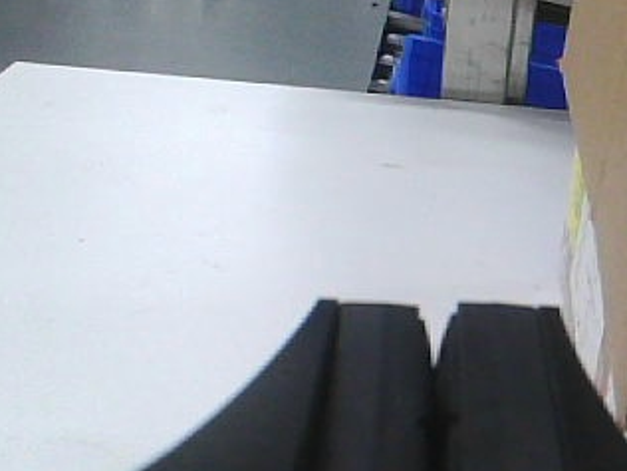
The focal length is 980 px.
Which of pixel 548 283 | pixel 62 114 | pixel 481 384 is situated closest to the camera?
pixel 481 384

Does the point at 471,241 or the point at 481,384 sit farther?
the point at 471,241

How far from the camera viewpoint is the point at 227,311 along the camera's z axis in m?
0.471

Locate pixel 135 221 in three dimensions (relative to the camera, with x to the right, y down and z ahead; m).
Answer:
(-0.095, -0.008, 0.548)

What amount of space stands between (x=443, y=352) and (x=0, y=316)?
39.0cm

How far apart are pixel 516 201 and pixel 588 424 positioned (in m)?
0.505

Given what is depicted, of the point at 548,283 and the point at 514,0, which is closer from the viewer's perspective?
the point at 548,283

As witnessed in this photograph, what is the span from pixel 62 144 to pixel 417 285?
0.858ft

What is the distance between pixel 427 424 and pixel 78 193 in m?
0.502

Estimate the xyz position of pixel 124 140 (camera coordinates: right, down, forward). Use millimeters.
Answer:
(-120, -61, 641)

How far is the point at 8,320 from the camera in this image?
0.460 m

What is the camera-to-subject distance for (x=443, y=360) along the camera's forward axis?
100mm

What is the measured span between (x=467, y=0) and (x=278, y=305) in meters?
0.335

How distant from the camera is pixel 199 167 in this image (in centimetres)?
61.0

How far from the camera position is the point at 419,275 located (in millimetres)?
507

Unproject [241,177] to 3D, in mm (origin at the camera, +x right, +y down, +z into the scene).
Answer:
(-43, -35, 601)

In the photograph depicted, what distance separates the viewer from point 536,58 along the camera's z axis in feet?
2.484

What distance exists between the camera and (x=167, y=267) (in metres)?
0.505

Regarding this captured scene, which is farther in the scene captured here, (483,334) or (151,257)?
(151,257)

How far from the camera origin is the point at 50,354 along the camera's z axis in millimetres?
437

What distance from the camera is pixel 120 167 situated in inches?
23.80

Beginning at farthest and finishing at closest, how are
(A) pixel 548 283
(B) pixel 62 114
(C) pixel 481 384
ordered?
(B) pixel 62 114 > (A) pixel 548 283 > (C) pixel 481 384

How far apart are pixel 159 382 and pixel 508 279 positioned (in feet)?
0.615
